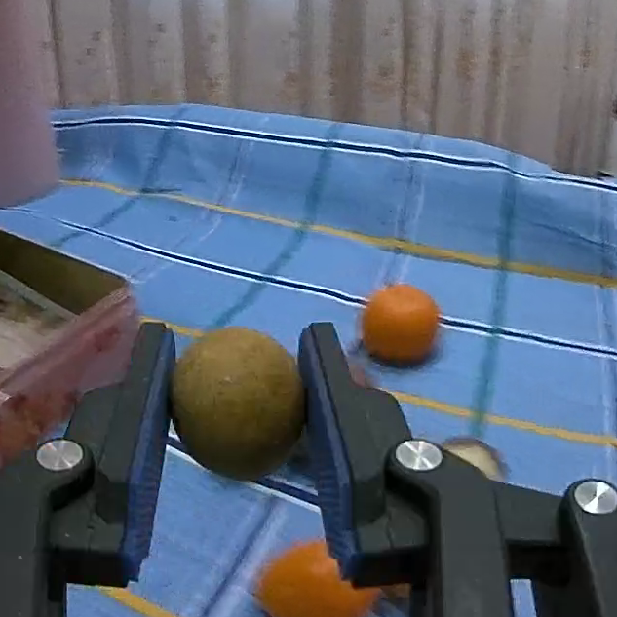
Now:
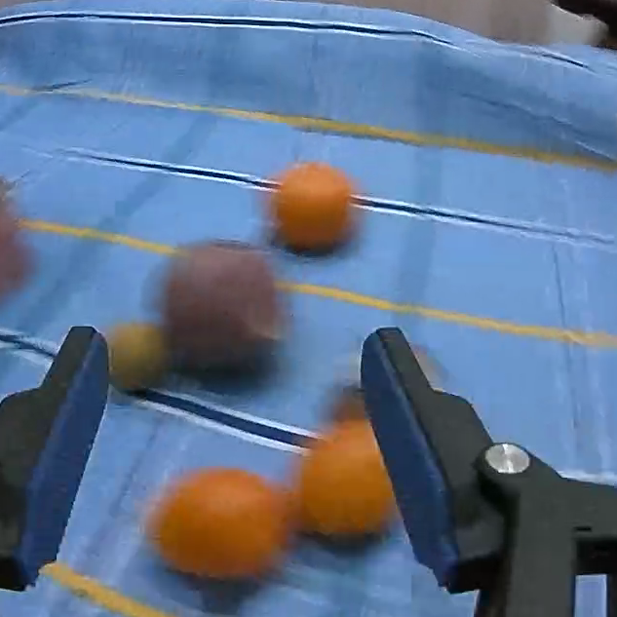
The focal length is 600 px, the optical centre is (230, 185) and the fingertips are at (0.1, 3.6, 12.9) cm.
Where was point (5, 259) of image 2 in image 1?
[123, 350]
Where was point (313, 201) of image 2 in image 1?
[399, 318]
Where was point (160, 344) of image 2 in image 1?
[255, 426]
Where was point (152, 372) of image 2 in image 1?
[252, 452]
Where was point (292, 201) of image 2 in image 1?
[381, 317]
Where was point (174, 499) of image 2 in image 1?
[276, 564]
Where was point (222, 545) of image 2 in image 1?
[318, 600]
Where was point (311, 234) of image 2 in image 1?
[397, 348]
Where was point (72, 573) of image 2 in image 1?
out of view
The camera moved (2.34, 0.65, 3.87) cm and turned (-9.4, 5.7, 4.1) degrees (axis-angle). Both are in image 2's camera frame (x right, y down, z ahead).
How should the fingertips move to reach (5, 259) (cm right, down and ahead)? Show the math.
In image 1: (123, 350)
Lens distortion: too large to triangulate
Estimated depth ≈ 26.8 cm
Right of the camera ≈ -10.6 cm
Down from the camera ≈ 3.5 cm
From the fingertips = (right, down, depth) - fingertips = (-10.6, 3.5, 26.8) - (0.1, 3.6, 12.9) = (-10.7, -0.1, 13.9) cm
Would closing now pinch that exact spot? no
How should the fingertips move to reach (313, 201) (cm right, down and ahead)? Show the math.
In image 1: (399, 318)
Lens distortion: too large to triangulate
Estimated depth ≈ 28.2 cm
Right of the camera = (x - centre x) × depth / focal length = (313 - 230) × 28.2 / 600 = 3.9 cm
Down from the camera = (y - centre y) × depth / focal length = (201 - 185) × 28.2 / 600 = 0.8 cm
From the fingertips = (right, down, depth) - fingertips = (3.9, 0.8, 28.2) - (0.1, 3.6, 12.9) = (3.8, -2.8, 15.3) cm
Would closing now pinch that exact spot? no
